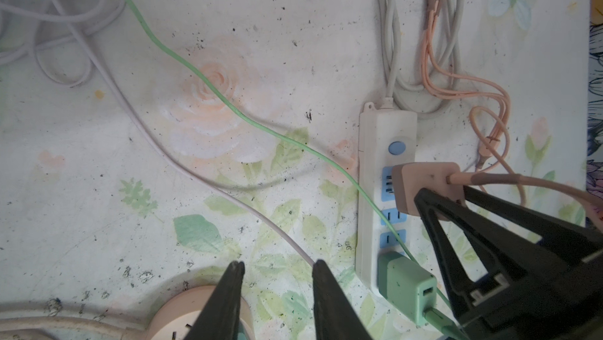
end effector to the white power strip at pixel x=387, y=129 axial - 14 cm.
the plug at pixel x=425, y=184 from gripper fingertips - 15 cm.
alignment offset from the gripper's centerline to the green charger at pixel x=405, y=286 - 12 cm right and 10 cm down.
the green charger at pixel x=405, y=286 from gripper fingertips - 17 cm.
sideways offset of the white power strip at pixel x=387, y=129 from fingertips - 11 cm right.
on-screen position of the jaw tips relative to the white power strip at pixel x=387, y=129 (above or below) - Below.
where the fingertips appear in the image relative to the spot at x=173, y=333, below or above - Above.
